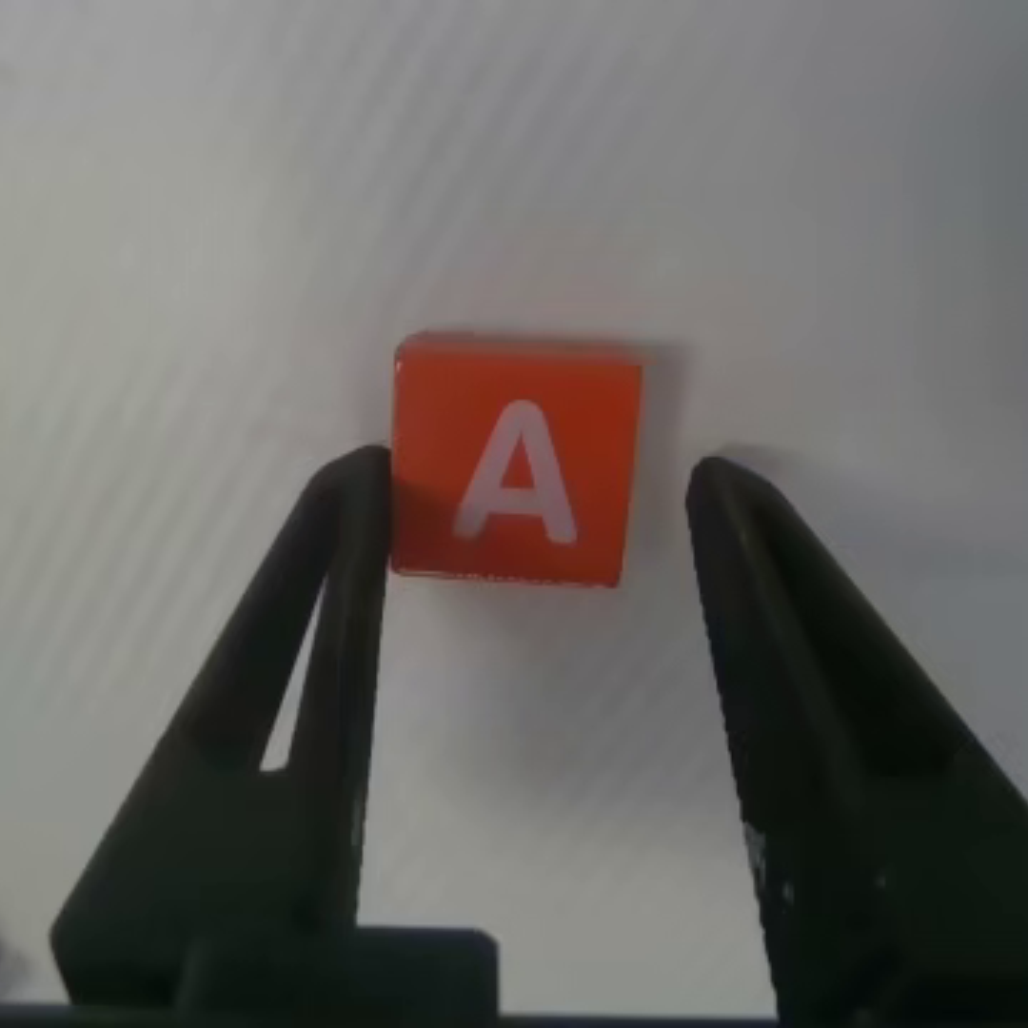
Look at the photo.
Input: How wide is the block at (521, 455) where the fingers would close on it? Use a full sentence.
Output: The block at (521, 455) is roughly 30 mm across.
